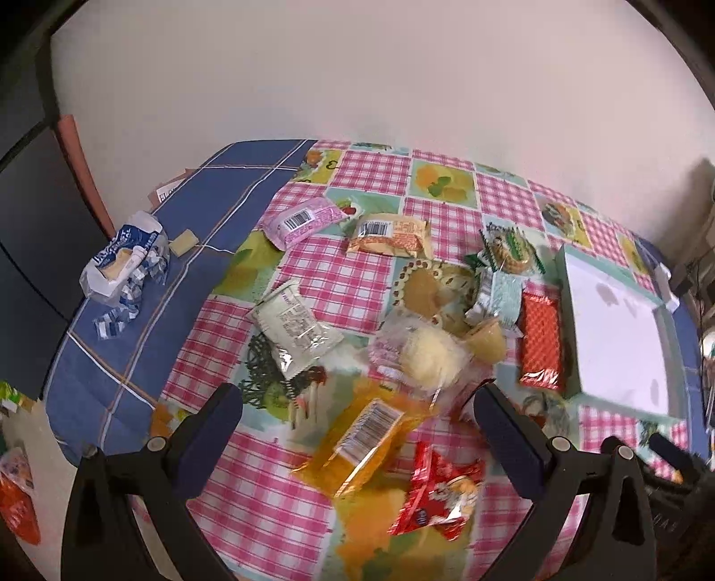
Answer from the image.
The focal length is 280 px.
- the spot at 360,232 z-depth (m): 0.31
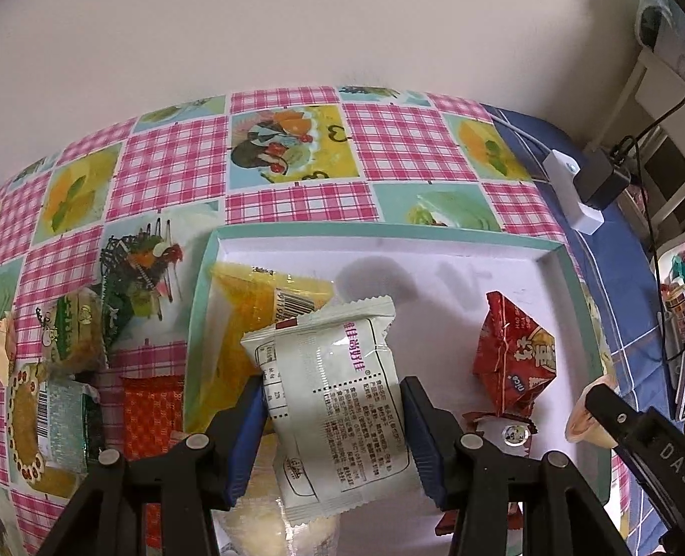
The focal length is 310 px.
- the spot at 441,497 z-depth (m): 0.06
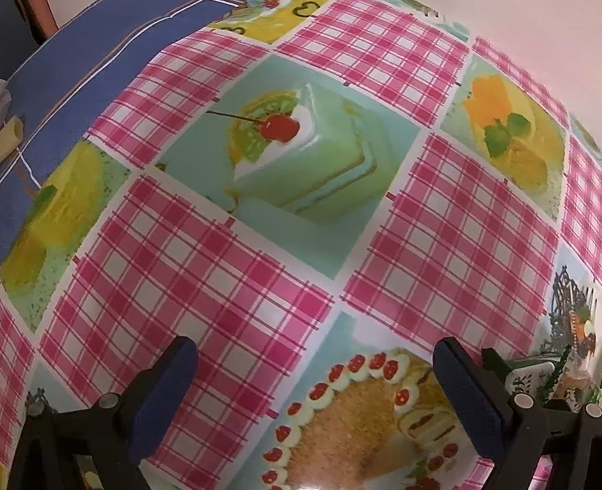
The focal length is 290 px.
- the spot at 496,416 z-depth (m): 0.06
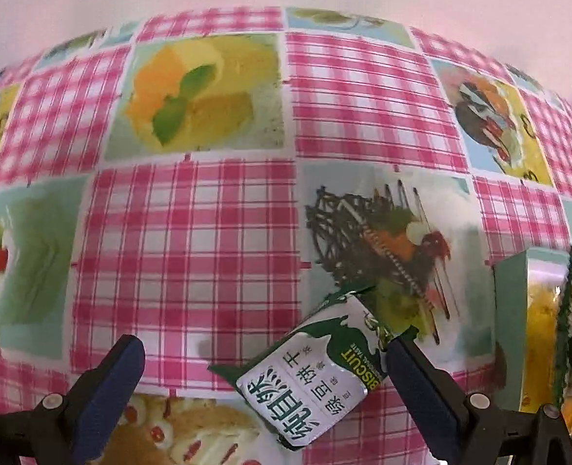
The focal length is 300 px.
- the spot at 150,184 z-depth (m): 0.16
